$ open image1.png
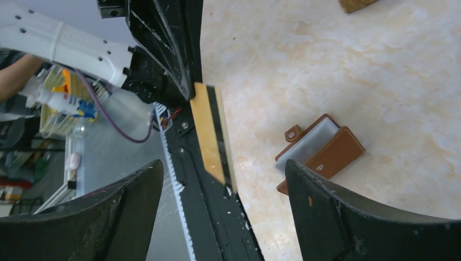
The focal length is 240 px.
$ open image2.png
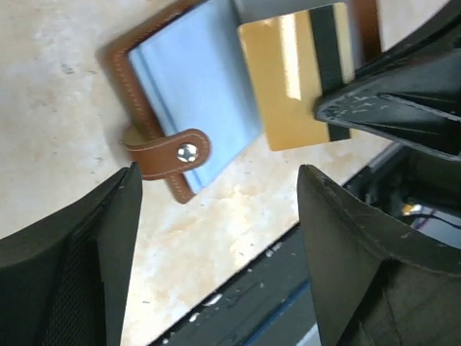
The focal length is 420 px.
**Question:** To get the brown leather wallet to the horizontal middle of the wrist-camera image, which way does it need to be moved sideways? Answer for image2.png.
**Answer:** Right.

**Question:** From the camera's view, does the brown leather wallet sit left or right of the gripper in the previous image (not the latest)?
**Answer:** Right.

